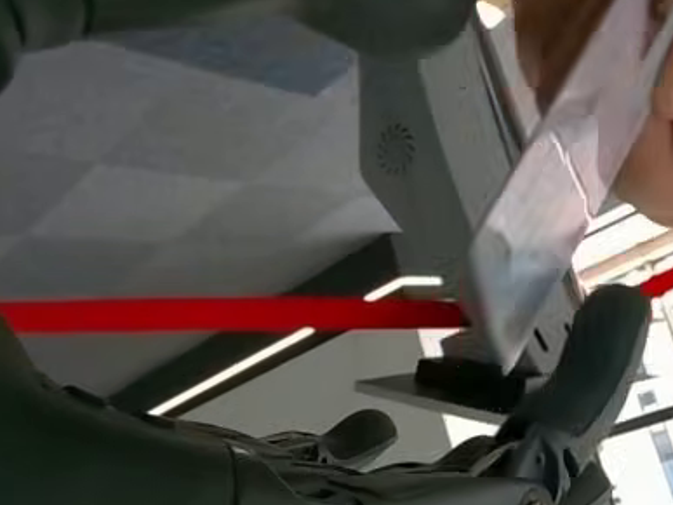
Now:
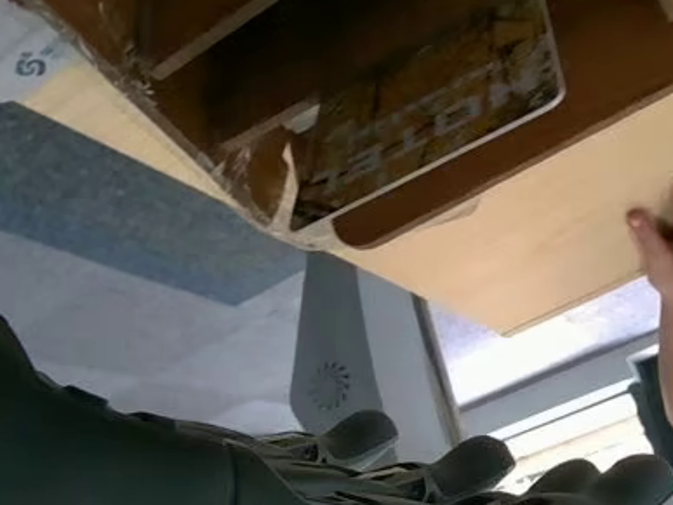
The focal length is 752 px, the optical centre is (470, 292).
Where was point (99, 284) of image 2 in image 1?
[181, 84]
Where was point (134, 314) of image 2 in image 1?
[223, 114]
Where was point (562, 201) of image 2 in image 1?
out of view
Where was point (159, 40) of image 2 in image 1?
out of view
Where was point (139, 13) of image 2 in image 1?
out of view
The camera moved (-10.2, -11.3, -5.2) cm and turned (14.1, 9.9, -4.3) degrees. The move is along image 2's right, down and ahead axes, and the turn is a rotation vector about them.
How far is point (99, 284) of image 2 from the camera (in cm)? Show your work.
Match in image 1: (181, 84)
Lens distortion: small
With the camera's turn undone = (181, 84) rotated by (-14.1, -9.9, 4.3) degrees = (46, 239)
Shift in x = 46 - 99 = -53 px
Pixels from centre = 46 - 470 = -424 px
Depth = (focal length · move right - pixels from centre · move ahead) / shift = (752 · (-10.2) - (-424) · (-5.2)) / (-53) = (-7670.4 - 2204.8) / (-53) = -9875.2 / (-53) = 186.3 cm
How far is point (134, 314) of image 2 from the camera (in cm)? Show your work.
Match in image 1: (223, 114)
Lens distortion: small
With the camera's turn undone = (223, 114) rotated by (-14.1, -9.9, 4.3) degrees = (87, 273)
Shift in x = 87 - 134 = -47 px
Pixels from centre = 87 - 470 = -383 px
Depth = (focal length · move right - pixels from centre · move ahead) / shift = (752 · (-10.2) - (-383) · (-5.2)) / (-47) = (-7670.4 - 1991.6) / (-47) = -9662 / (-47) = 205.6 cm
